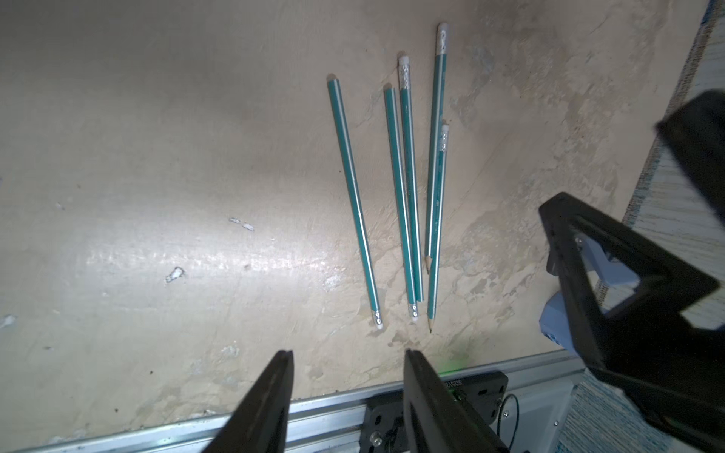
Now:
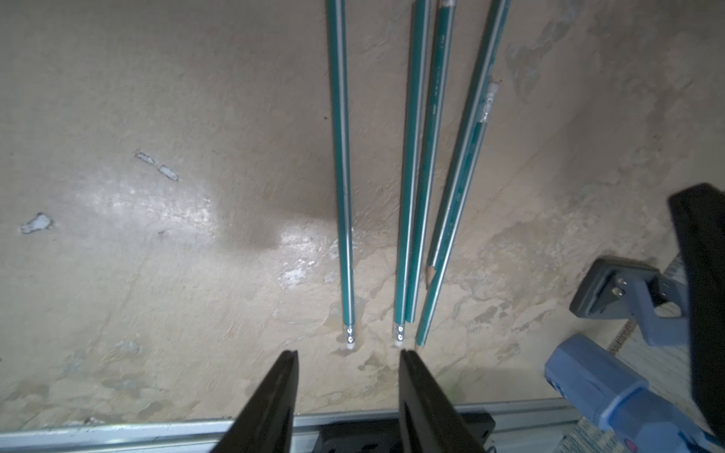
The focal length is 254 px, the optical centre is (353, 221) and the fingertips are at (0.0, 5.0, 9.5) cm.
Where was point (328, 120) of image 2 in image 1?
[342, 172]
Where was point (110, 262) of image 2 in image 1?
[216, 292]
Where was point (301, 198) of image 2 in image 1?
[331, 225]
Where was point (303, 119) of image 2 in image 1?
[326, 175]
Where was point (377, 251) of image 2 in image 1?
[387, 252]
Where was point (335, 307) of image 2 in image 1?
[364, 299]
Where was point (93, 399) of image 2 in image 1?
[208, 394]
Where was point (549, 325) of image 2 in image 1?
[533, 287]
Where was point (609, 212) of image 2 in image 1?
[556, 189]
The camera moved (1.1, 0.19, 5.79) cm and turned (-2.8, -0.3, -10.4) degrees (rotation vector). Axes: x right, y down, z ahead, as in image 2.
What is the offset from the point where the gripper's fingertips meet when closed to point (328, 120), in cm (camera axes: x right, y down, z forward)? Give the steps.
Same point in image 1: (342, 172)
Lens distortion: small
Corrected for the turn = (342, 172) rotated by (2.8, 0.3, 10.4) degrees = (353, 158)
Disparity in y = 158 - 120 = 38 px
Pixels from centre = 158 - 221 = -63 px
Depth = (focal length * move down - pixels from centre * move ahead) / disparity = (254 * 0.19 - (-63) * 5.79) / 38 = (48.26 - (-364.77)) / 38 = 413.03 / 38 = 10.9 cm
Right of the camera ≈ -1.1 cm
Down from the camera ≈ -4.1 cm
Offset = (right, down, depth) - fingertips = (-1.1, -4.1, 10.9) - (0.0, 5.0, 9.5) = (-1.1, -9.1, 1.4) cm
If I closed now, would that point be between the fingertips? no
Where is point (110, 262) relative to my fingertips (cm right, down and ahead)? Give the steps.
Same point in image 1: (216, 292)
Lens distortion: small
Corrected for the turn = (216, 292) rotated by (2.8, 0.3, 10.4) degrees = (210, 253)
Disparity in x = 210 - 110 = 100 px
Pixels from centre = 210 - 353 = -143 px
Depth = (focal length * move right - pixels from centre * move ahead) / disparity = (254 * 1.1 - (-143) * 5.79) / 100 = (279.4 - (-827.97)) / 100 = 1107.37 / 100 = 11.1 cm
Right of the camera = (x - centre x) * depth / focal length = (110 - 353) * 11.1 / 254 = -10.6 cm
Down from the camera = (y - centre y) * depth / focal length = (262 - 221) * 11.1 / 254 = 1.8 cm
Offset = (right, down, depth) - fingertips = (-10.6, 1.8, 11.1) - (0.0, 5.0, 9.5) = (-10.6, -3.2, 1.6) cm
If I closed now, would that point be between the fingertips? no
